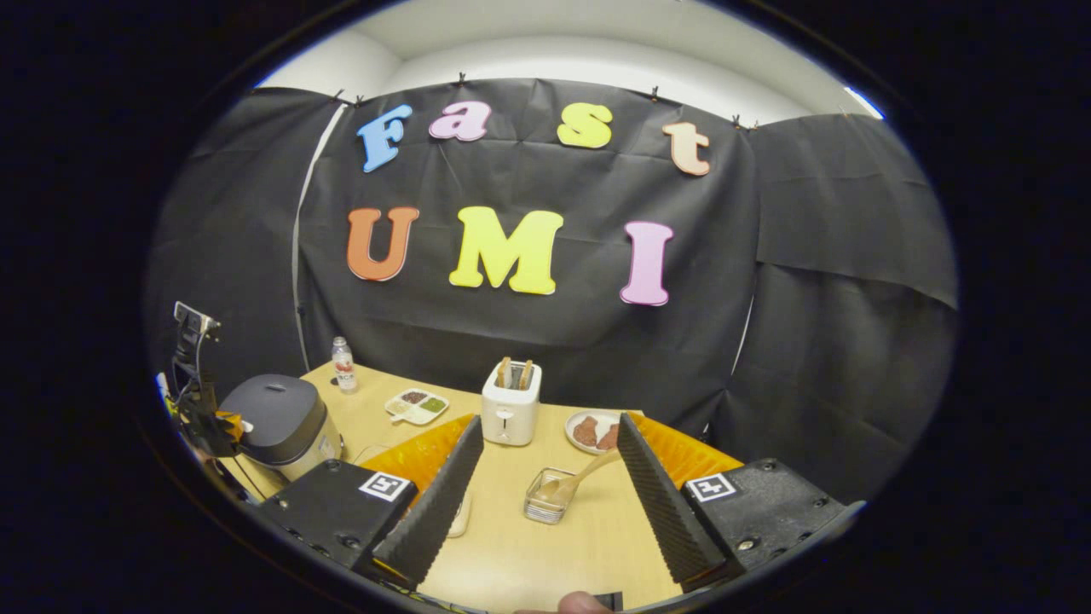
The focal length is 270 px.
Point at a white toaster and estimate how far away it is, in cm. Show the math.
Pixel: (511, 409)
Edges: (482, 399), (537, 405)
Span in the image = √((537 − 482)² + (405 − 399)²) = 55 px
Real span ≈ 12.0 cm
Distance from the camera = focal length × real span / span in the image = 270 × 12.0 / 55 = 58.9 cm
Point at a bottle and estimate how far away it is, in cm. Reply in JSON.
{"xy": [343, 363], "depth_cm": 62.1}
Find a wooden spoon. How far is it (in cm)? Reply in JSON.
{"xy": [580, 478], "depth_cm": 36.8}
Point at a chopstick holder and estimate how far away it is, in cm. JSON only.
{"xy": [545, 500], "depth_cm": 35.1}
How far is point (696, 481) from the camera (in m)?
0.07
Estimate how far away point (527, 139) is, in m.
0.82
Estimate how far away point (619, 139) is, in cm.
82.1
